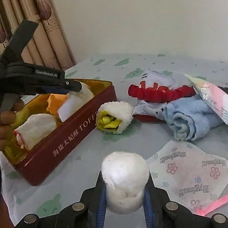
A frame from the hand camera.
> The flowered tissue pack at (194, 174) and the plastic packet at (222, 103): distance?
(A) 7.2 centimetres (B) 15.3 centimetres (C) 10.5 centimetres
(C) 10.5 centimetres
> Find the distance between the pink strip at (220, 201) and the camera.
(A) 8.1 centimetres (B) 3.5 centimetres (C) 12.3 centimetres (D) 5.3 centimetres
(C) 12.3 centimetres
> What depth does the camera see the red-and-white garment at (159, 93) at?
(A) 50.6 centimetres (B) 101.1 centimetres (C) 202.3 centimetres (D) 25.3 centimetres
(D) 25.3 centimetres
